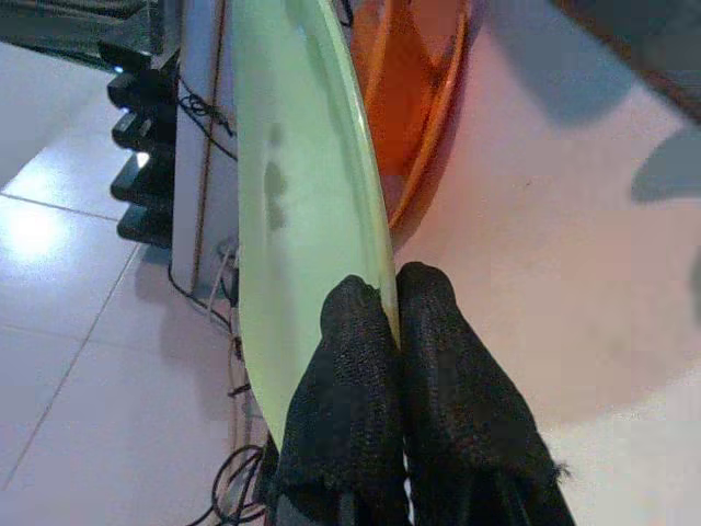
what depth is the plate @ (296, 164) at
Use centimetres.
18.1 cm.
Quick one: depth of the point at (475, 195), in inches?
9.0 in.
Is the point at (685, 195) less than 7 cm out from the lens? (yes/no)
No.
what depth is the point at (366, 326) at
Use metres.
0.072 m.
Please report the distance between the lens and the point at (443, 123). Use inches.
11.3 in.
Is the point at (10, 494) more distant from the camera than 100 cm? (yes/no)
No.
